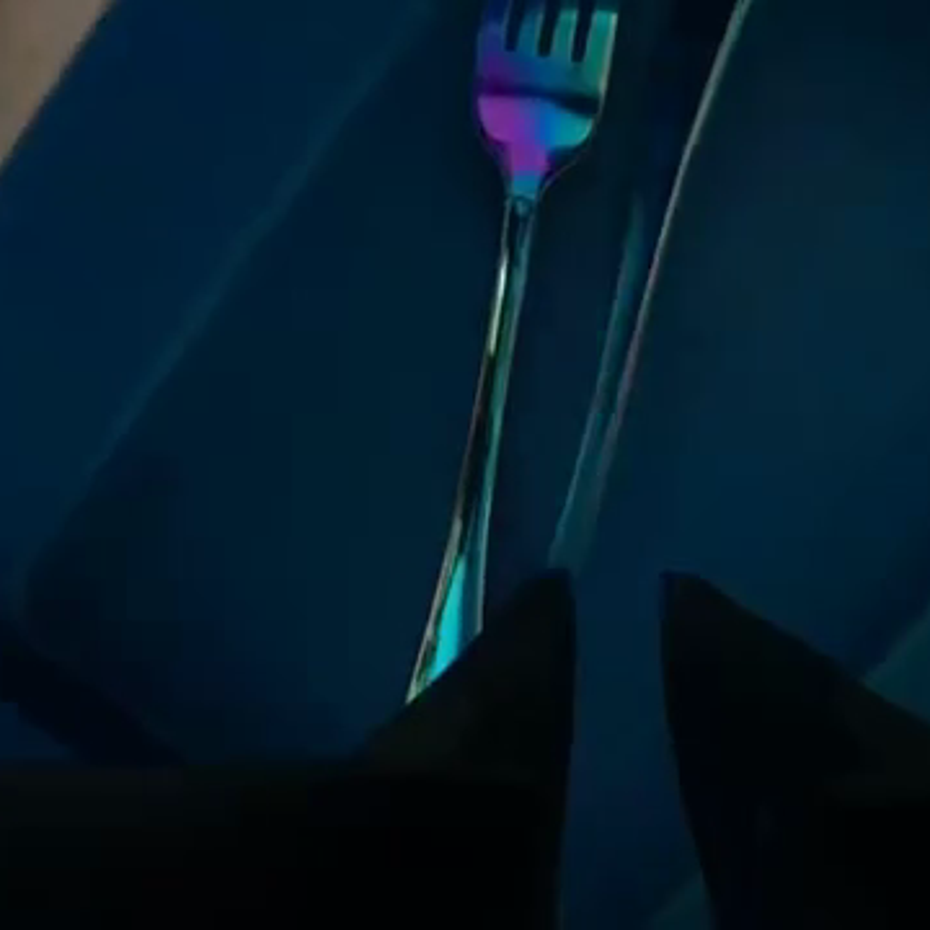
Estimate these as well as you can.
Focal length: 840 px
Question: With y growing downward, would a filter keeping objects whose y is smaller than the y of the iridescent blue fork at (530, 89) keep the fork handle at (461, 590)?
Answer: No

Question: If you read the image row by row starting at the bottom edge, which of the iridescent blue fork at (530, 89) or the fork handle at (461, 590) comes up first?
Answer: The fork handle

